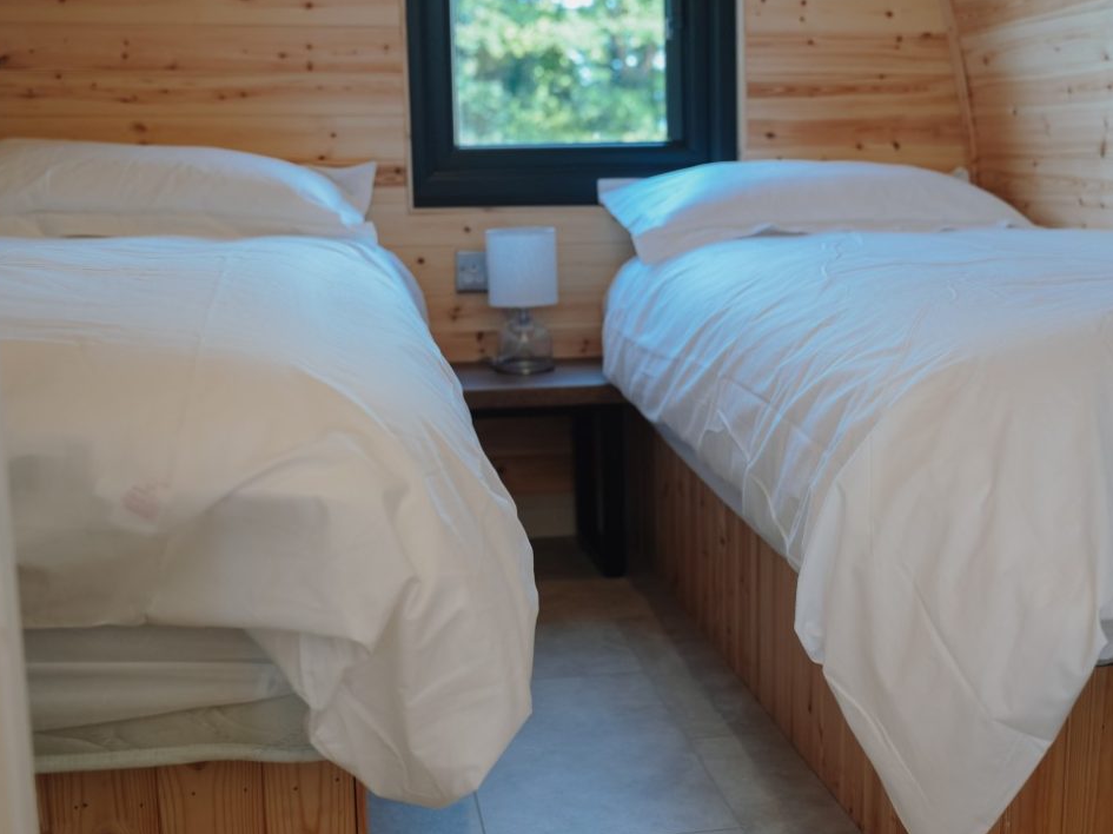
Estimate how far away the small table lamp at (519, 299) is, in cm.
336.3
